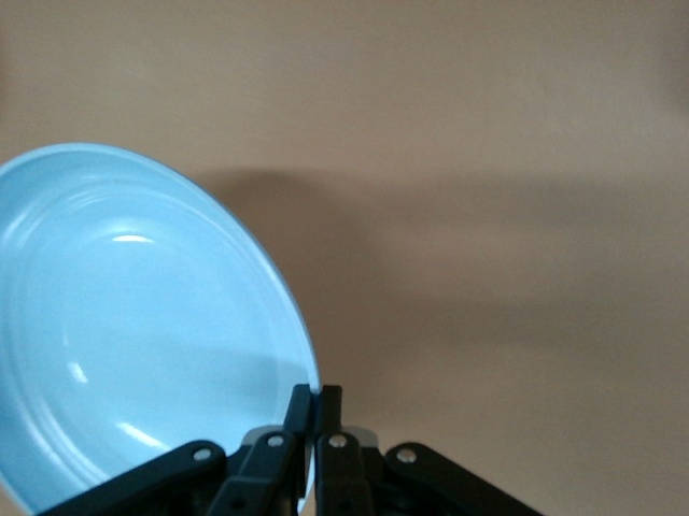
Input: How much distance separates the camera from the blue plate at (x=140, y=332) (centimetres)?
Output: About 19.1 centimetres
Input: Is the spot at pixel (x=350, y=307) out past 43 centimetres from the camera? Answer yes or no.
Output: No
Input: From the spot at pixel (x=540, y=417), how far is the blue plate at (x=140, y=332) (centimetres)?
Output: About 28.6 centimetres
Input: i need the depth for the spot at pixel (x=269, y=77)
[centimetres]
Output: About 25.3 centimetres
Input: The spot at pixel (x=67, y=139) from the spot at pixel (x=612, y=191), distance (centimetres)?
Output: About 35.3 centimetres
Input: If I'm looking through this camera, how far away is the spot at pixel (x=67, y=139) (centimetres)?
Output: About 26.6 centimetres
